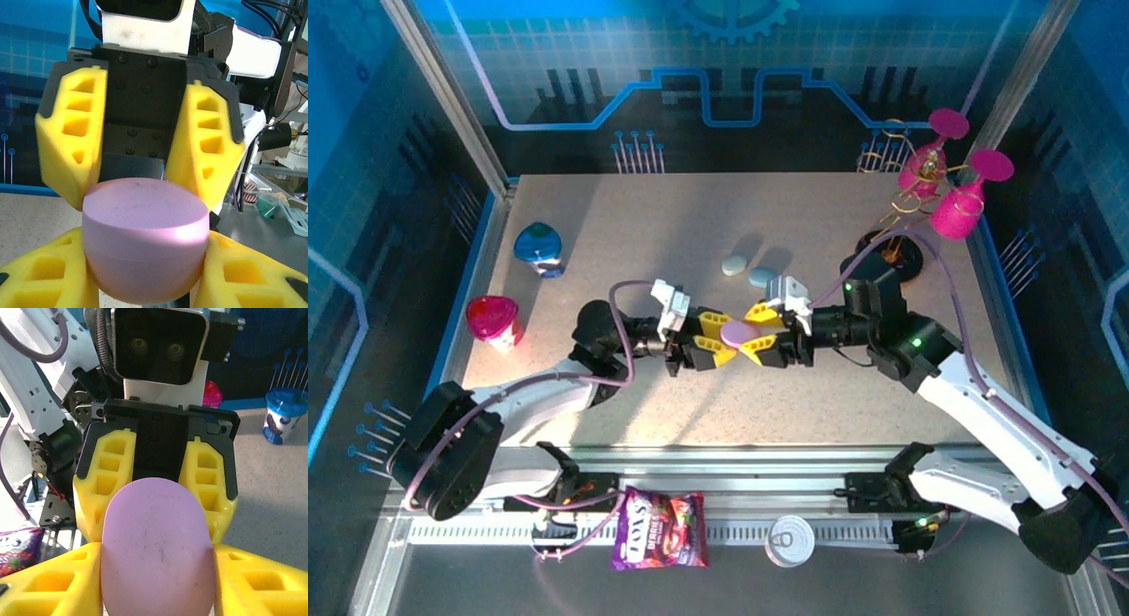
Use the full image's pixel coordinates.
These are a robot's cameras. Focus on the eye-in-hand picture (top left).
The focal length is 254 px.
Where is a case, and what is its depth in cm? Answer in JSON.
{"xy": [145, 244], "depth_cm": 6.3}
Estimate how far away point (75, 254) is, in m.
0.071
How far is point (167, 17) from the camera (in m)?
0.135
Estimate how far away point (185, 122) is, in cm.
11.5
